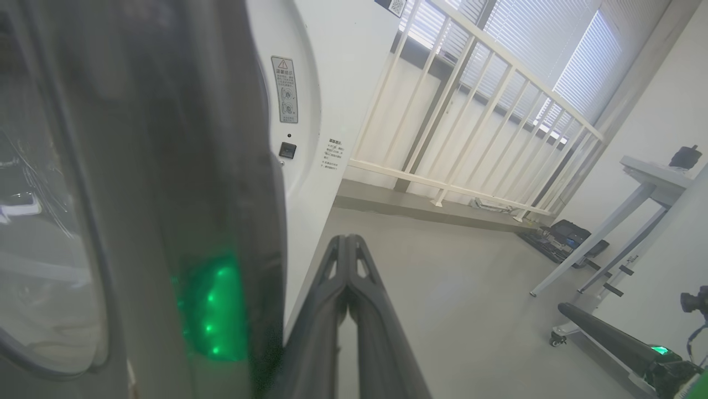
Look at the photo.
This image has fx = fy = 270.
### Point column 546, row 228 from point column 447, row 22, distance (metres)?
1.73

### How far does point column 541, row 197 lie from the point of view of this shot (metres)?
2.06

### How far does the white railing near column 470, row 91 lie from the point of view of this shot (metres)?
1.42

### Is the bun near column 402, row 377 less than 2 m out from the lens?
Bun not visible

